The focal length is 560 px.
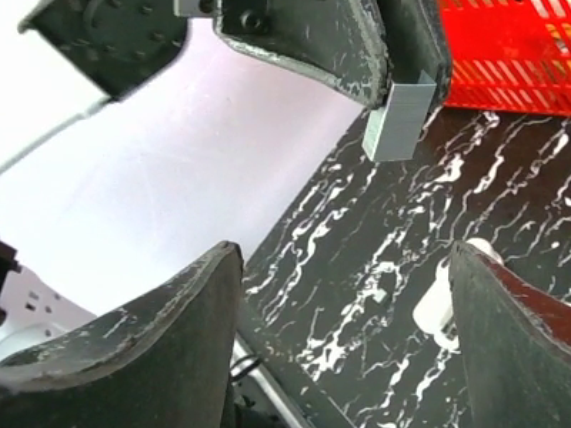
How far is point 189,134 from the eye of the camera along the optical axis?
2.589 ft

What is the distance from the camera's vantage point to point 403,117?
14.0 centimetres

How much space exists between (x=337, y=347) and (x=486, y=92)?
33.3 cm

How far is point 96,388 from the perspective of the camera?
0.066 metres

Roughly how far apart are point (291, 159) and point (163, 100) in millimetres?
213

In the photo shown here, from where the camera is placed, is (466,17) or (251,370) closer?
(466,17)

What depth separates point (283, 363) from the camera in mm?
683

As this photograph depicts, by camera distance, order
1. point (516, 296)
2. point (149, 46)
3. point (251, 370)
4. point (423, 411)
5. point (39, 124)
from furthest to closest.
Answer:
point (251, 370) → point (423, 411) → point (39, 124) → point (149, 46) → point (516, 296)

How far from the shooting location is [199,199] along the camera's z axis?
2.721 ft

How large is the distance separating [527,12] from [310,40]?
348mm

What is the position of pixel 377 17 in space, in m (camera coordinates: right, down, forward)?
(0.023, -0.049, 0.137)

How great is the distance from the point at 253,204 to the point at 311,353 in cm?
28.4

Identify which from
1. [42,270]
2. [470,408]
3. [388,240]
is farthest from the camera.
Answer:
[42,270]

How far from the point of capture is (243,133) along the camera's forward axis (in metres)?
0.819

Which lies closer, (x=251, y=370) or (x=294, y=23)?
(x=294, y=23)

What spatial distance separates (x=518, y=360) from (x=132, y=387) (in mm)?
57

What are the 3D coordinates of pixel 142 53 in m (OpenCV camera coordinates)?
(-0.069, -0.078, 0.277)

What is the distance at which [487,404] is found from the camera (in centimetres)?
10.6

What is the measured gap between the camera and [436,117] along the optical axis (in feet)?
2.357

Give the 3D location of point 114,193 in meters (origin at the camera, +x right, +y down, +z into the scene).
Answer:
(-0.225, -0.029, 0.777)

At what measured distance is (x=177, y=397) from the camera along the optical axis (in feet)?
0.311

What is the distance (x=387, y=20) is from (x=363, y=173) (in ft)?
2.024

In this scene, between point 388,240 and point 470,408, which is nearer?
point 470,408
